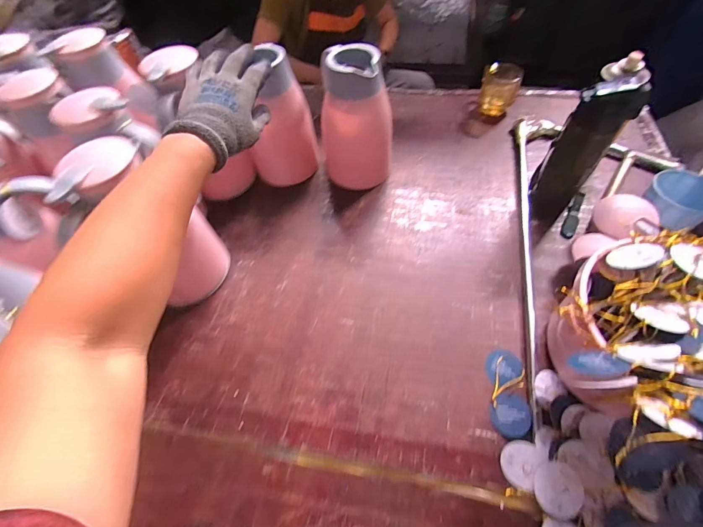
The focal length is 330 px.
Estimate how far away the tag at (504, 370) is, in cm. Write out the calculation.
Opposite edges: (484, 367), (523, 367)
Real span ≈ 5.6 cm
Span in the image = 523 - 484 = 39 px
Distance from the camera = focal length × real span / span in the image = 330 × 5.6 / 39 = 47.4 cm
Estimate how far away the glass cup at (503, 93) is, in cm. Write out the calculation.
Opposite edges: (505, 63), (495, 118)
Real span ≈ 13.1 cm
Span in the image = √((505 - 495)² + (118 - 63)²) = 56 px
Distance from the camera = focal length × real span / span in the image = 330 × 13.1 / 56 = 77.2 cm
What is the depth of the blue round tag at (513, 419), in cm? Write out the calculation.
Opposite edges: (510, 393), (510, 440)
Real span ≈ 6.3 cm
Span in the image = 440 - 393 = 47 px
Distance from the camera = focal length × real span / span in the image = 330 × 6.3 / 47 = 44.2 cm
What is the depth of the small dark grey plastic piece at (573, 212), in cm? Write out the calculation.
Opposite edges: (581, 192), (565, 238)
Real span ≈ 9.1 cm
Span in the image = √((581 - 565)² + (238 - 192)²) = 49 px
Distance from the camera = focal length × real span / span in the image = 330 × 9.1 / 49 = 61.3 cm
